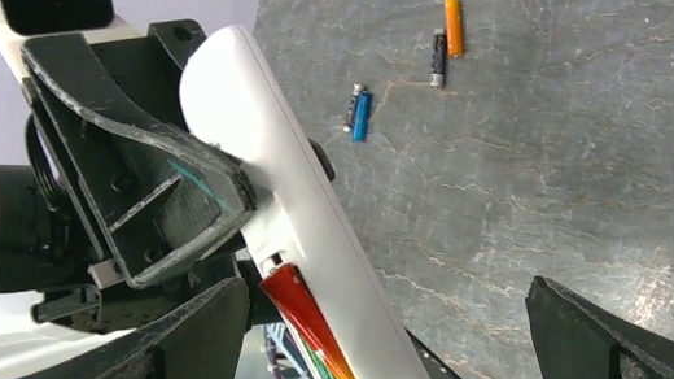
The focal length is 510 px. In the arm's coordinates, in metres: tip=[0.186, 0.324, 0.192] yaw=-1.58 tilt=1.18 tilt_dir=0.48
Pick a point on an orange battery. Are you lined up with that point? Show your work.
Orange battery: pixel (451, 4)
Going straight down, the gripper lands at: (385, 288)
Error right in the image: about -0.118 m, after correcting for the viewing angle (in raw pixels, the point is right of the landing spot)
Error up in the image: about 0.190 m
Image right, in the arm's axes = (cos(yaw), sin(yaw)) = (cos(-1.58), sin(-1.58)) = (-0.009, -1.000)
Image up, in the arm's axes = (-sin(yaw), cos(yaw)) = (1.000, -0.009)
Move = error right * image right + error up * image up = -0.118 * (-0.009, -1.000) + 0.190 * (1.000, -0.009) = (0.191, 0.116) m
New position = tip + move = (0.186, 0.324) + (0.191, 0.116) = (0.377, 0.440) m
Length of the move = sqrt(0.191^2 + 0.116^2) = 0.223 m
Lined up (within 0.02 m)? 0.223 >= 0.02, so no
